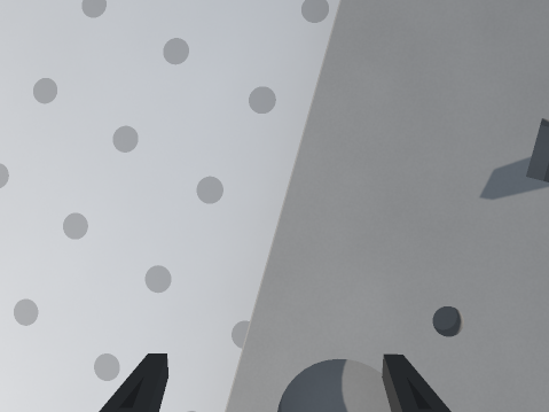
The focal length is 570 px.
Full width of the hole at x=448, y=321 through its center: 9 mm
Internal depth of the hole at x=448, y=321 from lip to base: 10 mm
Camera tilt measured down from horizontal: 82°
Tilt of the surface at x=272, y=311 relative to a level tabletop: 0°
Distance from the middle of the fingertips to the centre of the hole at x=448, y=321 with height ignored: 44 mm
